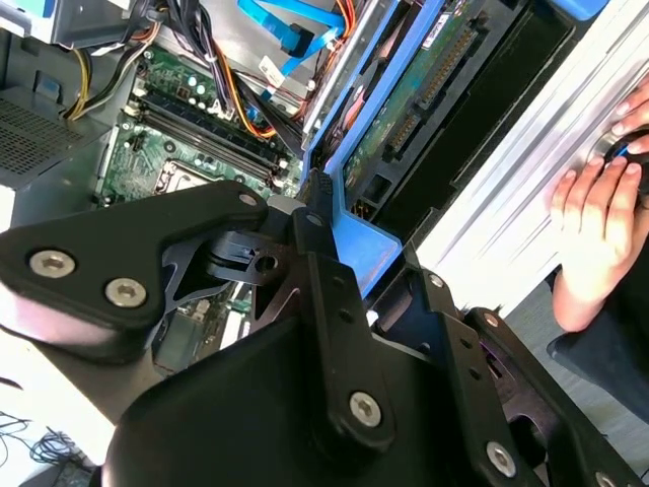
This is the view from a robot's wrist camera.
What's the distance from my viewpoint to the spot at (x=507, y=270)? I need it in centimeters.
About 50.3 centimetres.
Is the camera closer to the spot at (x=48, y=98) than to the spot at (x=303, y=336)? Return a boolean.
False
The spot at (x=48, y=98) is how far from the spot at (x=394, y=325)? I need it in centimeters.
Approximately 41.3 centimetres.
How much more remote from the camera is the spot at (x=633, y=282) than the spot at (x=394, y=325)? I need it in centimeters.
38.9 centimetres more distance.
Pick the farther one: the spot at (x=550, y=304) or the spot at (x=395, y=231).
I think the spot at (x=550, y=304).
